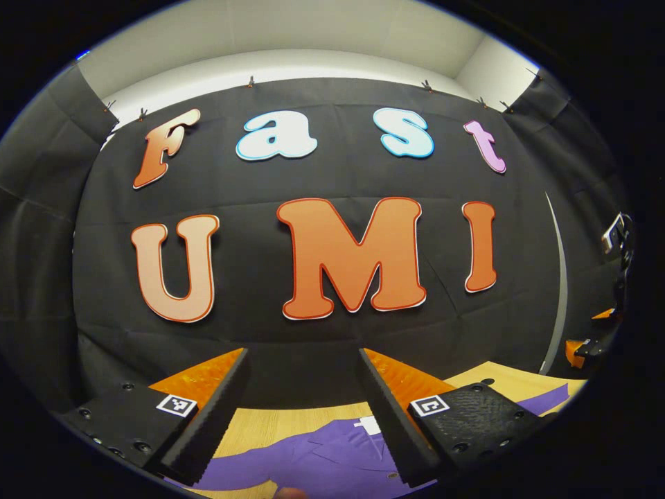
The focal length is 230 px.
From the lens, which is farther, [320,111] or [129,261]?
[320,111]

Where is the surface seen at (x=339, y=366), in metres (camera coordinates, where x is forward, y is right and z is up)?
(0.541, 0.031, -0.369)

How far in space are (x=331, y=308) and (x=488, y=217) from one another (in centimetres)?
62.1

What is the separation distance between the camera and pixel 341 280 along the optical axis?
525 millimetres

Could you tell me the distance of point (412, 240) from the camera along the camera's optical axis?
55.2cm

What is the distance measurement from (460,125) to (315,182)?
0.73 metres

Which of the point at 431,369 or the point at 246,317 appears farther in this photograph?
the point at 431,369

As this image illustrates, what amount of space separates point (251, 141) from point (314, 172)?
0.22 m

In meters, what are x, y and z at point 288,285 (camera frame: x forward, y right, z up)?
(0.522, -0.106, -0.101)

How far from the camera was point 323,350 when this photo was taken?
53.3 centimetres

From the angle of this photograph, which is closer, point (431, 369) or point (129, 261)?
point (129, 261)

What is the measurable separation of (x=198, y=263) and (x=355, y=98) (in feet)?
2.59

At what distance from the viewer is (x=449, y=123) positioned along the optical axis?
66.6 centimetres

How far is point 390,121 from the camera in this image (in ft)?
2.01

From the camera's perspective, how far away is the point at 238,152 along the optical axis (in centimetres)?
53.4

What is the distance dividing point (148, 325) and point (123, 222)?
1.272 ft

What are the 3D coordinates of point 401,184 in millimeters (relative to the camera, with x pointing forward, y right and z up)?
(588, 201, 208)

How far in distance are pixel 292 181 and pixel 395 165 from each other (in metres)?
0.30

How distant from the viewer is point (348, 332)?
1.787 feet

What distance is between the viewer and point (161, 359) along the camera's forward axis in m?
0.44

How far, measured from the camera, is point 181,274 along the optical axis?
486 millimetres
